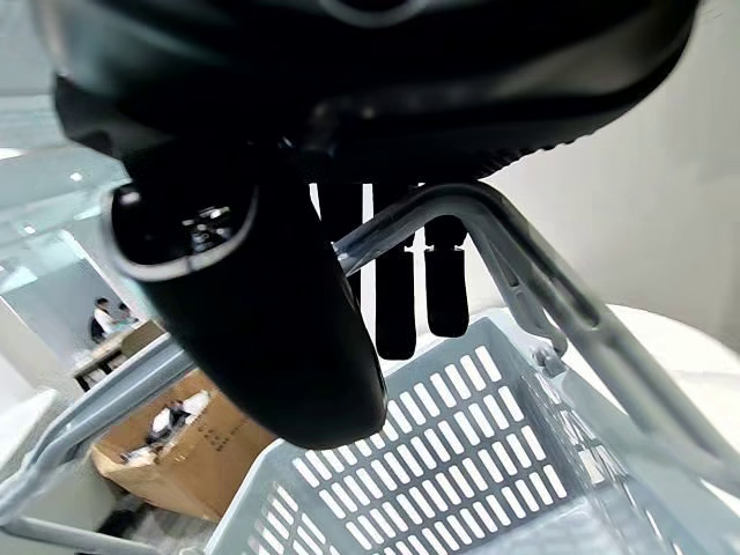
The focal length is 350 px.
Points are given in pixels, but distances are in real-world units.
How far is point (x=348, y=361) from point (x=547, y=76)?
Taking depth into account, point (x=348, y=361) and point (x=547, y=76) are 5.6 centimetres apart.
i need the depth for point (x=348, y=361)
The scene depth at point (x=348, y=361) is 6.3 centimetres.
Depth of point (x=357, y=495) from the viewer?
Measured from the camera, point (x=357, y=495) is 33.4 centimetres away.
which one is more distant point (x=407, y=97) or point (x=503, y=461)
Between point (x=407, y=97) and point (x=503, y=461), the greater distance from the camera belongs to point (x=503, y=461).
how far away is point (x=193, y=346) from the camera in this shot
Measured from the camera, point (x=193, y=346) is 5.1 centimetres away.
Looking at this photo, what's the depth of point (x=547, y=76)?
The camera's distance to point (x=547, y=76) comes out to 5.3 centimetres.
